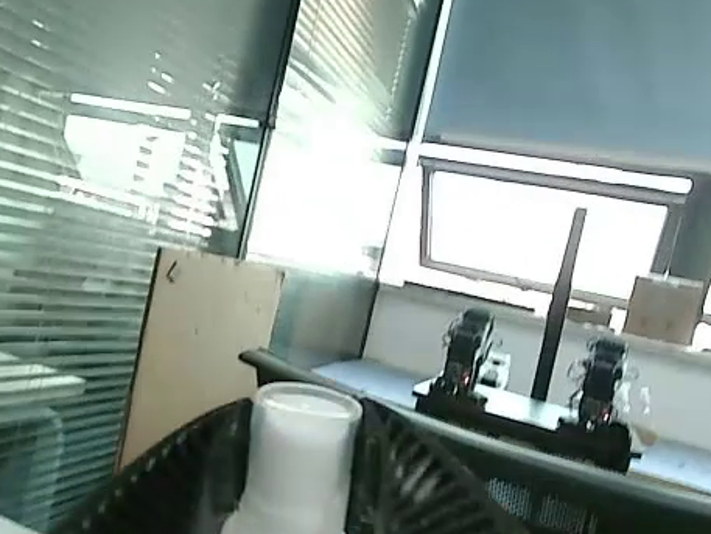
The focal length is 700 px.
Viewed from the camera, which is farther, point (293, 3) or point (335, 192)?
point (335, 192)

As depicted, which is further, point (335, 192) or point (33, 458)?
point (335, 192)

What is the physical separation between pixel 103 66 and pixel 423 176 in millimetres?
1369

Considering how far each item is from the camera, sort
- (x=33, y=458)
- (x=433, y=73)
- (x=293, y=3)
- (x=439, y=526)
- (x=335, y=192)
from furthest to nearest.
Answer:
(x=433, y=73) > (x=335, y=192) > (x=293, y=3) > (x=33, y=458) > (x=439, y=526)

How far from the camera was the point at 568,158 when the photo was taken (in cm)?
207.4

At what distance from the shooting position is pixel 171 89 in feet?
4.083

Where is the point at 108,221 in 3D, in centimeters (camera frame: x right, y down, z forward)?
(-41.5, -7.6, 116.7)

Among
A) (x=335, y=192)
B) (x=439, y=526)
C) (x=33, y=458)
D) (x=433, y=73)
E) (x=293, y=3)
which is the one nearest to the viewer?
(x=439, y=526)

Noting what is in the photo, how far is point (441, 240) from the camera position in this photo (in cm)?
231.3

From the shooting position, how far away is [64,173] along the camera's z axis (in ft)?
3.509

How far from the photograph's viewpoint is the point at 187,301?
1.327 metres

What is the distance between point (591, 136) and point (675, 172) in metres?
0.254

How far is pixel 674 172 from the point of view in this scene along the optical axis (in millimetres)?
2048

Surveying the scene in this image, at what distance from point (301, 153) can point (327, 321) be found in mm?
506

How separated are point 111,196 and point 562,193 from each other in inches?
57.70

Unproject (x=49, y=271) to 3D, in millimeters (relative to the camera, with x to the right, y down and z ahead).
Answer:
(-480, 7, 1081)

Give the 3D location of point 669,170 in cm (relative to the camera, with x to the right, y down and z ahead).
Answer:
(86.8, -26.5, 200.6)

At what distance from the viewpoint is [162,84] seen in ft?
4.004

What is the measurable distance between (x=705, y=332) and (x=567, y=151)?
2.147 ft

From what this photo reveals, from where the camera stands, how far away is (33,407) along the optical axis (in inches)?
43.02

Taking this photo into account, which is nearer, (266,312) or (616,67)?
(266,312)

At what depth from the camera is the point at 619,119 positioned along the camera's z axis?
2.029 metres

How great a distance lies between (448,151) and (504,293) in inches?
18.65
